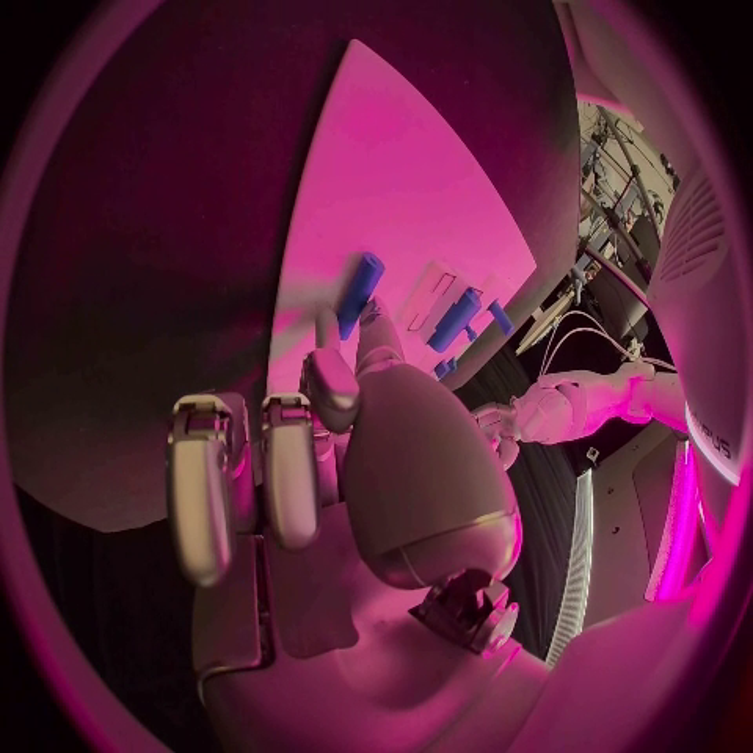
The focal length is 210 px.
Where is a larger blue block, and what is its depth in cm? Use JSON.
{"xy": [455, 319], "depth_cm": 18.9}
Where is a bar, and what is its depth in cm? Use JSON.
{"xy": [360, 289], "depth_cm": 12.7}
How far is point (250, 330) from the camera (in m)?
0.116
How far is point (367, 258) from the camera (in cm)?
11.7
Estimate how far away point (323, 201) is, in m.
0.084
